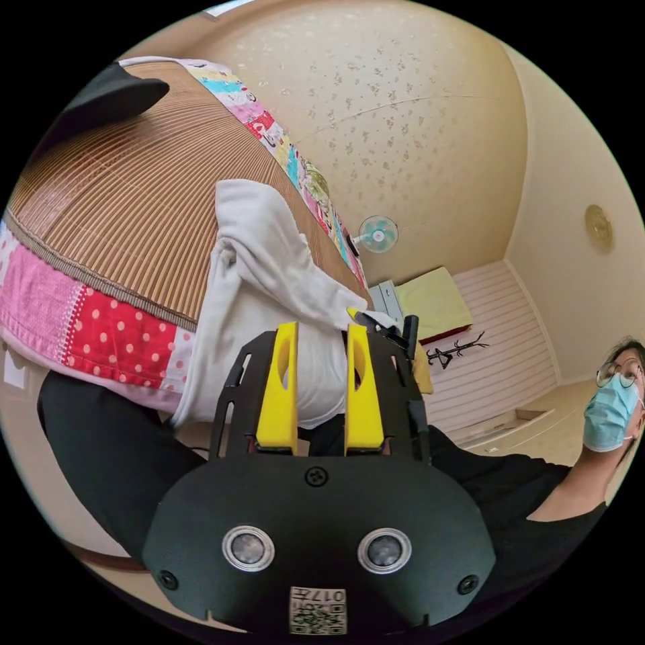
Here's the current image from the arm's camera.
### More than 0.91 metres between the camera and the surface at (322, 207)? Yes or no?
yes

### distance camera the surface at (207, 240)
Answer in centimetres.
25.2 centimetres

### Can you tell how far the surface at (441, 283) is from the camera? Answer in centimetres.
236.9 centimetres

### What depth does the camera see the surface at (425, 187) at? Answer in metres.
1.411 metres

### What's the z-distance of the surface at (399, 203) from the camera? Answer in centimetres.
160.4 centimetres

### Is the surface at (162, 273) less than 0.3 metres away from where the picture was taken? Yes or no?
yes

